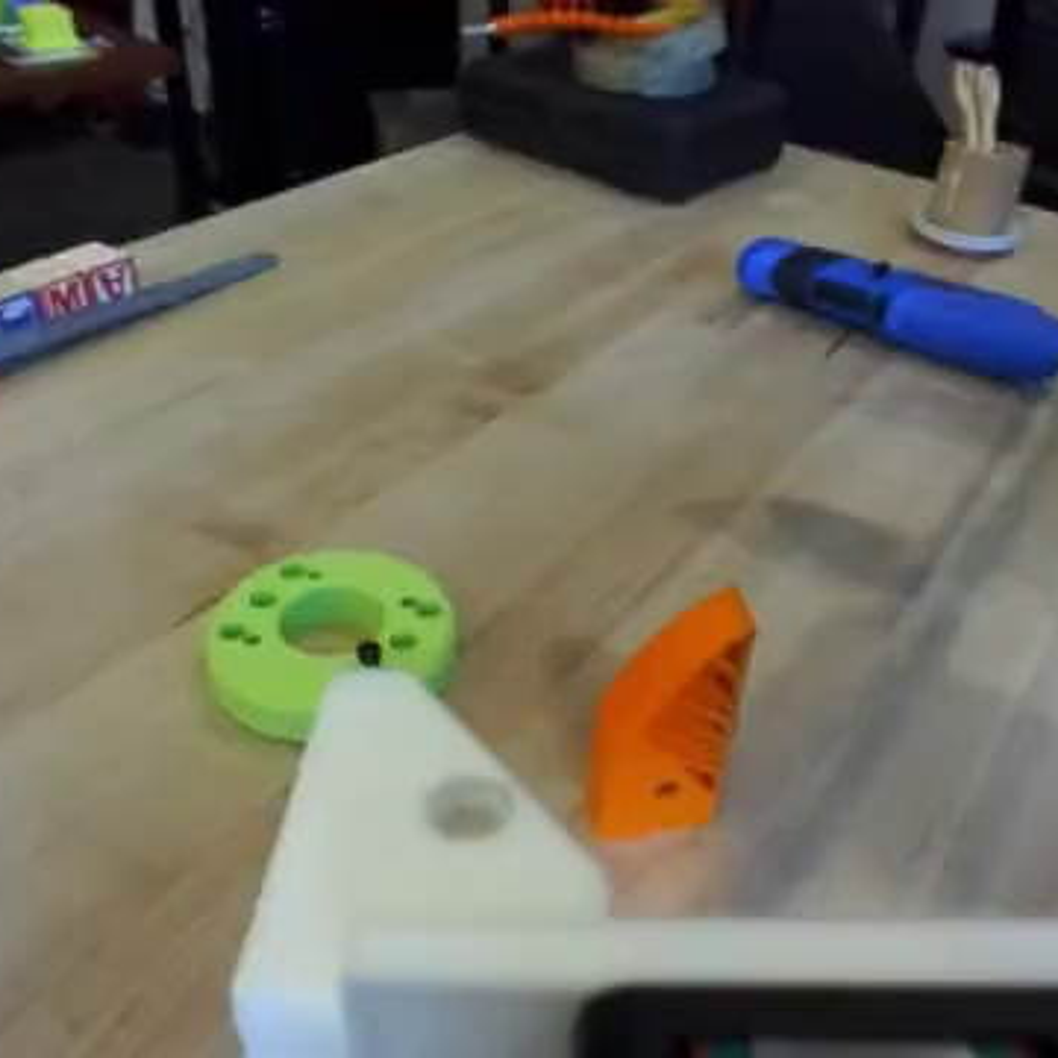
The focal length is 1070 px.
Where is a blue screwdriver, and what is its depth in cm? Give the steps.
Location: (909, 307)
Edges: (902, 349), (921, 275)
Size in pixels = √((921 - 902)² + (349 - 275)²) = 76 px
True size ≈ 4.4 cm
Depth = focal length × true size / size in pixels = 1070 × 4.4 / 76 = 61.9 cm
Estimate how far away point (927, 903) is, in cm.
33.5
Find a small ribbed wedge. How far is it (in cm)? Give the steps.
Location: (665, 715)
Edges: (596, 699), (734, 729)
Size in pixels = √((734 - 596)² + (729 - 699)²) = 141 px
True size ≈ 4.3 cm
Depth = focal length × true size / size in pixels = 1070 × 4.3 / 141 = 32.6 cm
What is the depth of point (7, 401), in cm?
52.9
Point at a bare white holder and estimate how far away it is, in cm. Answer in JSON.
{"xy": [433, 853], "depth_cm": 10.3}
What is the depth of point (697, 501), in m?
0.50
